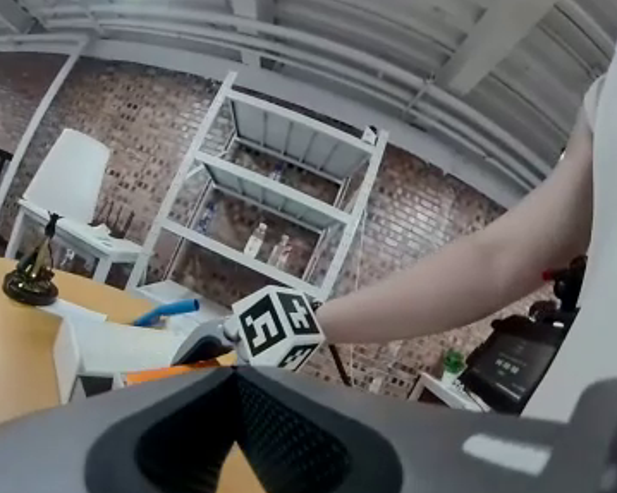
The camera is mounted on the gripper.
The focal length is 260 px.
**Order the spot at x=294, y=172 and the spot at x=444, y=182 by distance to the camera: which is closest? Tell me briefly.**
the spot at x=294, y=172

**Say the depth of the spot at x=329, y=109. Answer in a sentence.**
It's 7.2 feet away.

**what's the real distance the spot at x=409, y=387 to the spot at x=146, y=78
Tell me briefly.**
approx 12.1 feet

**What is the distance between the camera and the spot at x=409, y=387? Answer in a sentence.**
I'd say 6.9 feet.

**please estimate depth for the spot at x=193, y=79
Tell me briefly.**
About 6.6 feet from the camera.

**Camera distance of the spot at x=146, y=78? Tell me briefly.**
Somewhere near 6.3 feet.

